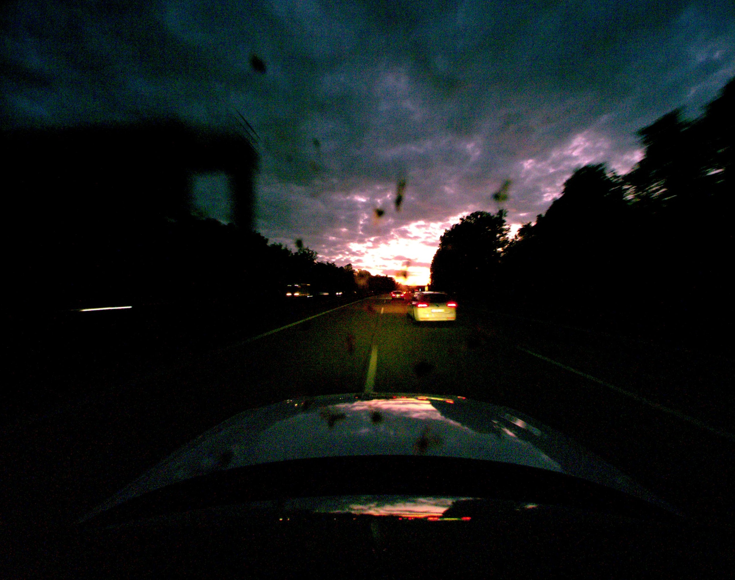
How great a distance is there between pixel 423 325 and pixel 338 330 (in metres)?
3.25

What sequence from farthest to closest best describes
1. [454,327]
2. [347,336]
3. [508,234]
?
[508,234]
[454,327]
[347,336]

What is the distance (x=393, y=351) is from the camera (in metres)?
6.67

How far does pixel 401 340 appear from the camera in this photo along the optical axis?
813 cm

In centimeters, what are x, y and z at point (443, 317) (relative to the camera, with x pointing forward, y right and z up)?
(992, 254, -104)

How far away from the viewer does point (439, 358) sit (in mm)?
5931

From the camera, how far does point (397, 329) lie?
1048 cm

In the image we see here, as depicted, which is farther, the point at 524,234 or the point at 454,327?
the point at 524,234

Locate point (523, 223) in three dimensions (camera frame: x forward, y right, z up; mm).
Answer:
(73266, 40224, 16955)

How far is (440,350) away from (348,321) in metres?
7.45

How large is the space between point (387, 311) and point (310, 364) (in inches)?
544

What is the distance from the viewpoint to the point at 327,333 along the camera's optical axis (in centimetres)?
971

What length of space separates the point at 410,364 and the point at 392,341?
2.48m

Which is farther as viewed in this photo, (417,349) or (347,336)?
(347,336)

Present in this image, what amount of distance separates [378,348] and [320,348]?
1.53 m

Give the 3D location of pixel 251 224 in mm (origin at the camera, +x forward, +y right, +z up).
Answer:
(12532, -5525, 2870)

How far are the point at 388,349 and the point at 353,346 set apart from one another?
1.03 m

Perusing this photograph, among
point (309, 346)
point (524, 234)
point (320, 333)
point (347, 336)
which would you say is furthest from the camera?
point (524, 234)

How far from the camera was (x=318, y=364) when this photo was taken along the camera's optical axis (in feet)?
18.8

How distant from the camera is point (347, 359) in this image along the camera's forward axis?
6014 mm

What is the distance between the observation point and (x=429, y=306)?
399 inches

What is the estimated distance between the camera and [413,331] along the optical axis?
9828mm

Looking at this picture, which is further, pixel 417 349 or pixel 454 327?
pixel 454 327
